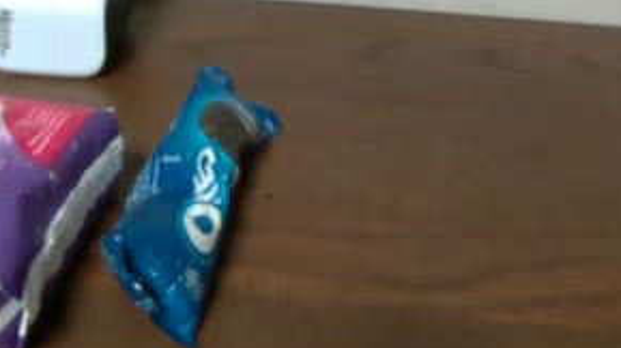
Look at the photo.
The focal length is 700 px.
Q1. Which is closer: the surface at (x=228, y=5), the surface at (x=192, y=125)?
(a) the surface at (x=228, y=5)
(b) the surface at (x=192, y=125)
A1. (b) the surface at (x=192, y=125)

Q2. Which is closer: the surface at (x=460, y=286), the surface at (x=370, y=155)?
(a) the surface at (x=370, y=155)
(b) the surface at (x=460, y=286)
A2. (b) the surface at (x=460, y=286)

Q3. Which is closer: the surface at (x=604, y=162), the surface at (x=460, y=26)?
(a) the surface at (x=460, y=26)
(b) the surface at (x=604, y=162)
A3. (b) the surface at (x=604, y=162)

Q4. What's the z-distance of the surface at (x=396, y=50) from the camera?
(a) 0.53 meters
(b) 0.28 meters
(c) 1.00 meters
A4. (a) 0.53 meters

